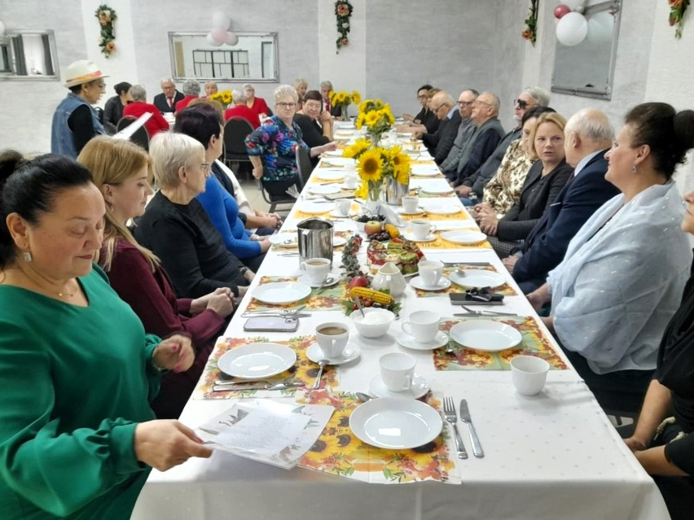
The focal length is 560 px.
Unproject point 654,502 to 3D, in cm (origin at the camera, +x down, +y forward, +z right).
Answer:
(46, 103, 58)

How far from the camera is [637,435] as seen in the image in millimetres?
1610

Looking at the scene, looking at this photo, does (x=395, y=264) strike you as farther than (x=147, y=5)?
No

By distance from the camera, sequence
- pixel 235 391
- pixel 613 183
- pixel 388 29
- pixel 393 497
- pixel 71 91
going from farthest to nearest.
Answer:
pixel 388 29
pixel 71 91
pixel 613 183
pixel 235 391
pixel 393 497

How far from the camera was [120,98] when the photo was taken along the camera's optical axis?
867 centimetres

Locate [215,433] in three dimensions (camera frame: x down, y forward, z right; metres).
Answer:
(0.35, 1.15, -0.27)

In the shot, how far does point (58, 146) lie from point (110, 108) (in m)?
4.33

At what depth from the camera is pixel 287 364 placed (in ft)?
4.84

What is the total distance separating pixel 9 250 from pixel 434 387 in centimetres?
98

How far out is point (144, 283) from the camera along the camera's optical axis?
5.77 feet

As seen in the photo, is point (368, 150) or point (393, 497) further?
point (368, 150)

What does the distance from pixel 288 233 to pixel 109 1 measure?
9.17 m

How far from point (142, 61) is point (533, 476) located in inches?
417

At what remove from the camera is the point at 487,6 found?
948cm

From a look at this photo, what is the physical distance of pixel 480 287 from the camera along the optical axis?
2.02 m

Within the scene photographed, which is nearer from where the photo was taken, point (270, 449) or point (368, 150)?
point (270, 449)

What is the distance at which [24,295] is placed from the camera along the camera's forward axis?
1.14 meters

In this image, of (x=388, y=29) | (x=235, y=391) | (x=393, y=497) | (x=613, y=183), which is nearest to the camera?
(x=393, y=497)

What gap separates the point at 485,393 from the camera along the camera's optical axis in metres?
1.35

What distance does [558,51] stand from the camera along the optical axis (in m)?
6.55

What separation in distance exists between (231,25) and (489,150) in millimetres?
6529

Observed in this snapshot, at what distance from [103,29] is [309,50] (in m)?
3.61

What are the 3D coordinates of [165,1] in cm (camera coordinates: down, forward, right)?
(-448, 977, -313)
